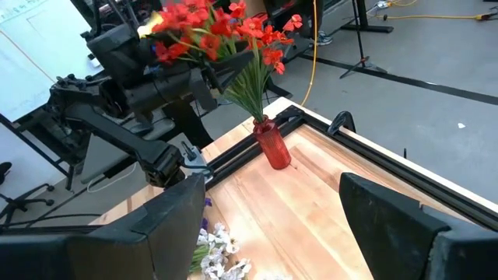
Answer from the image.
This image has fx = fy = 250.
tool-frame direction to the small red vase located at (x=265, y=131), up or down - down
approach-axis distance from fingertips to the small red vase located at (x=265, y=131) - 0.410 metres
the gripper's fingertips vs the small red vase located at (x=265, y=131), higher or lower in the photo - lower
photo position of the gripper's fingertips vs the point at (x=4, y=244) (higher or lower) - higher
